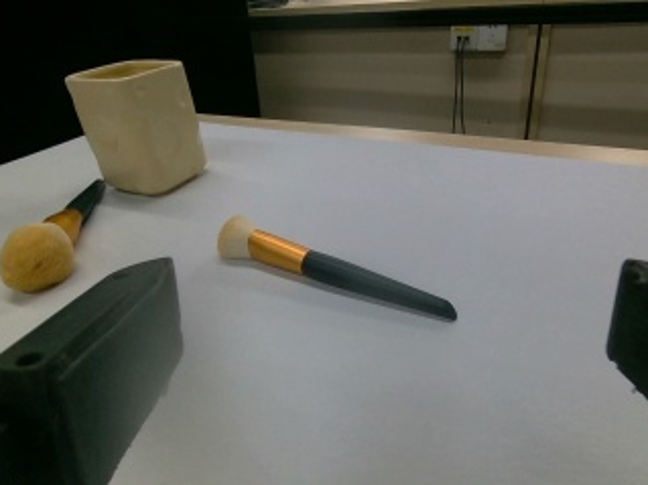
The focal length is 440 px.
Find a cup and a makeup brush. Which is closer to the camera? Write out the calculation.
Cup: pixel (131, 96), depth ≈ 36.4 cm
Makeup brush: pixel (37, 258), depth ≈ 28.6 cm
Compare the depths: 28.6 < 36.4
Closer to the camera: makeup brush
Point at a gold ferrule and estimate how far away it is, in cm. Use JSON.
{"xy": [273, 250], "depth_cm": 29.1}
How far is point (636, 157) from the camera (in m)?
0.453
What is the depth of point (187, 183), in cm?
43.8
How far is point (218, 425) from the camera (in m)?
0.198
